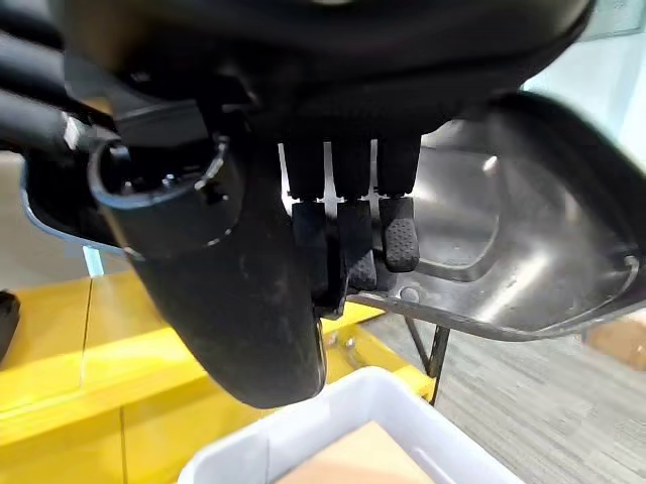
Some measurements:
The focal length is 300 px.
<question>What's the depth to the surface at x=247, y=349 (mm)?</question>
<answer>73 mm</answer>
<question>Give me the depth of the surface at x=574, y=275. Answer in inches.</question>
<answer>6 in</answer>
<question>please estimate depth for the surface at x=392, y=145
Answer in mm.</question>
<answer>109 mm</answer>
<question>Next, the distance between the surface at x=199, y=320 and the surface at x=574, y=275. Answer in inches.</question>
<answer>7 in</answer>
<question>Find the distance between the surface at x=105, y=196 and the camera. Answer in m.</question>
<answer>0.05 m</answer>
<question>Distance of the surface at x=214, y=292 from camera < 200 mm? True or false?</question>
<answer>true</answer>
